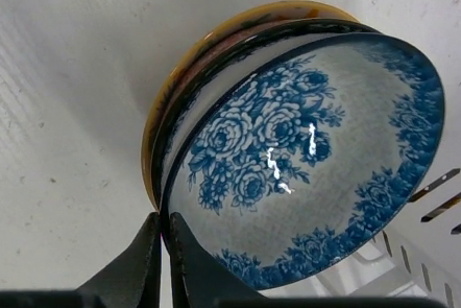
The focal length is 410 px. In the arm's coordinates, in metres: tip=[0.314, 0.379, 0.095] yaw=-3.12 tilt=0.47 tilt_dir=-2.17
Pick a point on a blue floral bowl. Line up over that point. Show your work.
Blue floral bowl: pixel (302, 166)
Where the gripper would land: (124, 125)
Offset right in the picture ≈ 0.073 m
Offset up in the picture ≈ -0.007 m
Picture right, in the arm's axes = (cos(yaw), sin(yaw)) = (cos(-3.12), sin(-3.12)) = (-1.000, -0.022)
Picture up, in the arm's axes = (-sin(yaw), cos(yaw)) = (0.022, -1.000)
Move = offset right × picture right + offset up × picture up = 0.073 × (-1.000, -0.022) + (-0.007) × (0.022, -1.000) = (-0.073, 0.005) m
Target = tip + move = (0.314, 0.379) + (-0.073, 0.005) = (0.241, 0.384) m
Length of the move = √((-0.073)² + 0.005²) = 0.073 m
Already lined up (within 0.02 m)? 0.073 ≥ 0.02, so no
